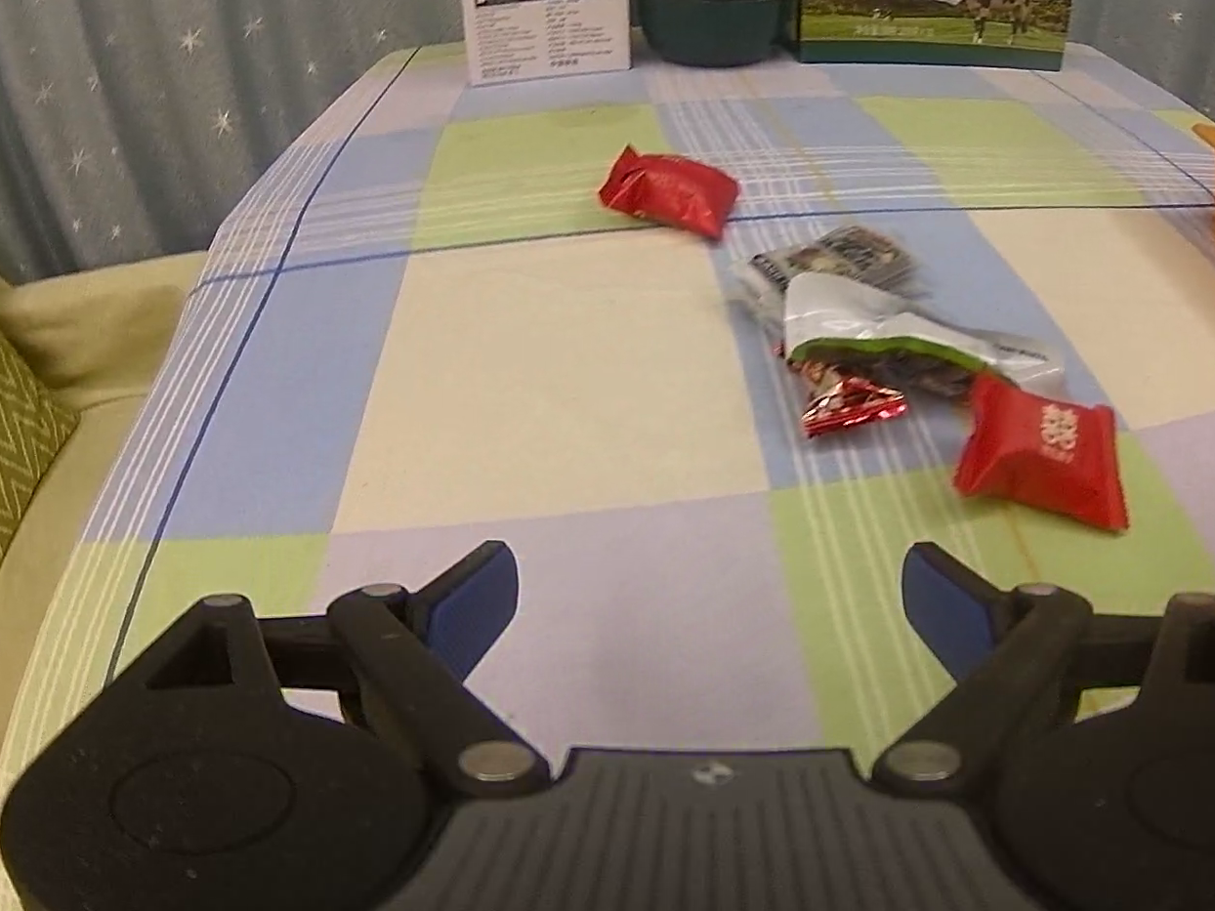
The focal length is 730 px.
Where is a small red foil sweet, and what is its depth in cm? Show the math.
Position in the image: (680, 191)
Endpoints: (611, 172), (730, 208)
Size in pixels = sqrt((730 - 611)**2 + (208 - 172)**2) = 124 px
Real size ~ 6.3 cm
Distance = focal length * real size / size in pixels = 730 * 6.3 / 124 = 37.1 cm
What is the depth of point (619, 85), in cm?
52.4
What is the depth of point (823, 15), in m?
0.55
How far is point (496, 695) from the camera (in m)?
0.18
